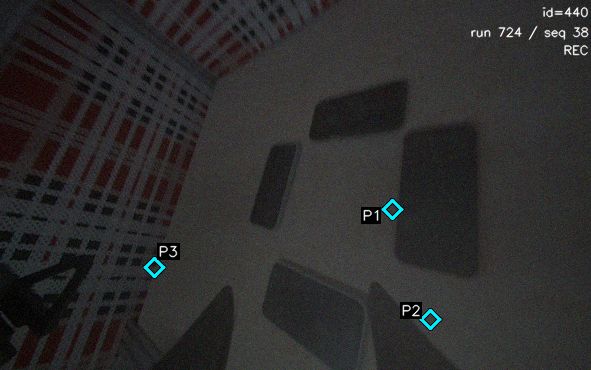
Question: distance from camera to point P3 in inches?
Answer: 23.9 inches.

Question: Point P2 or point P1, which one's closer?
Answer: Point P2.

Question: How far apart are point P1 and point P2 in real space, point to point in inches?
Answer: 4.2 inches.

